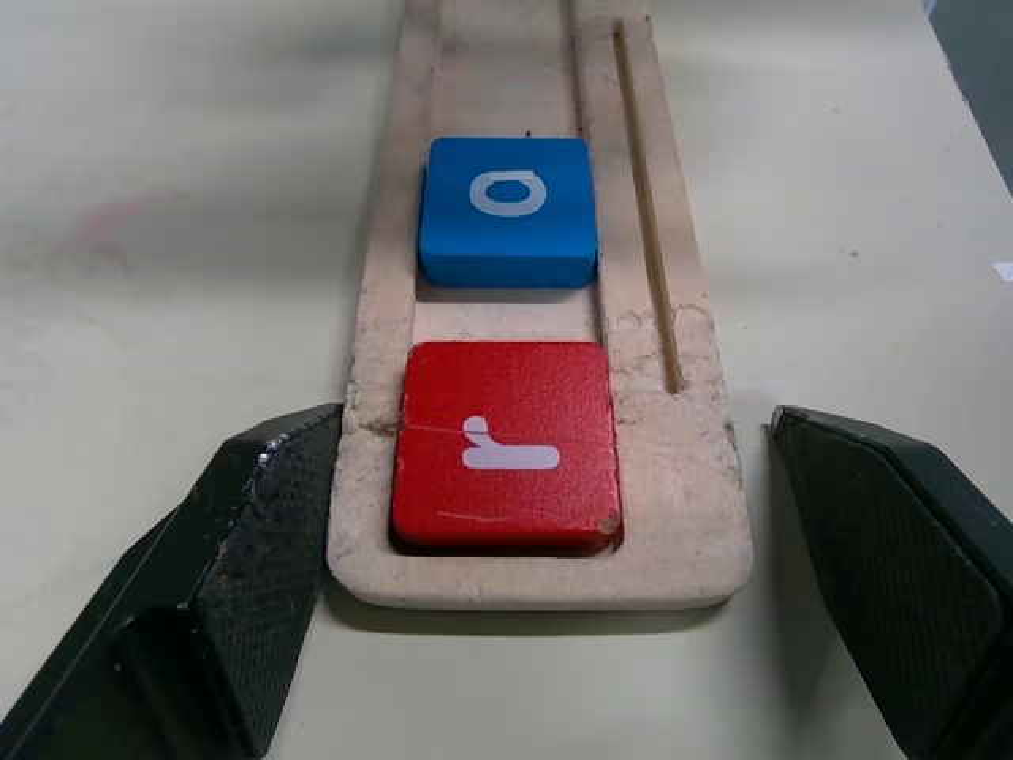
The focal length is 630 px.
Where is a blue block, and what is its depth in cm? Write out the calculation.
Position in the image: (508, 201)
Endpoints: (423, 212), (594, 212)
Apparent size = 594 - 423 = 171 px
Actual size ~ 3.2 cm
Distance = focal length * actual size / apparent size = 630 * 3.2 / 171 = 11.8 cm
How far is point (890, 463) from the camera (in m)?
0.074
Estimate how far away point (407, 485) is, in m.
0.089
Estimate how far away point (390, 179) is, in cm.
13.2
